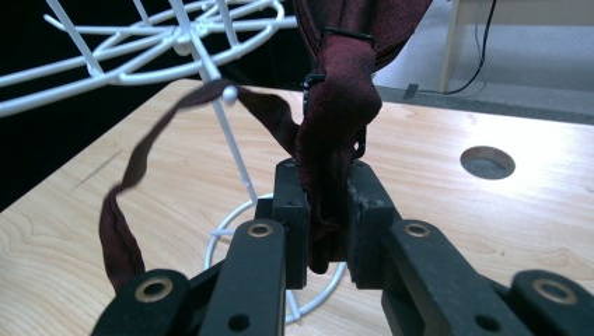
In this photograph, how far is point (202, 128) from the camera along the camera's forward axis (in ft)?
1.523

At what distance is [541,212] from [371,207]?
0.891 ft

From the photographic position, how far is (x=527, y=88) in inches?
55.56

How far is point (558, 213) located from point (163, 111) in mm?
546

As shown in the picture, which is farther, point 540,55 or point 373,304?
point 540,55

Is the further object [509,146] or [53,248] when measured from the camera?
[53,248]

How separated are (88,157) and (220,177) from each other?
248 millimetres

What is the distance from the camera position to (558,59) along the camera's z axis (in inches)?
59.05

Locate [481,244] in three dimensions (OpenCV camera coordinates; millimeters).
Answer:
(154, 64, 252)

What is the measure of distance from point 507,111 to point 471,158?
128.9 centimetres

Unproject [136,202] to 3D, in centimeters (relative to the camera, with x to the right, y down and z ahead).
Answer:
(-19.7, 4.3, 37.4)

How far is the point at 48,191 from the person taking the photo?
0.428 metres

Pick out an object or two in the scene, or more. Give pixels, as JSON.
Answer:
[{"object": "dark red bow tie", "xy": [336, 105]}]

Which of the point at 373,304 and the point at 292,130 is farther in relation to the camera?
the point at 373,304

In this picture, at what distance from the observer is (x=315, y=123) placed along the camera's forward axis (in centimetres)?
7.7

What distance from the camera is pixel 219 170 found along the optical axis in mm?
385

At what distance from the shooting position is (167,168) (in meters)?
0.410

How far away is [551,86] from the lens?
1.392 m
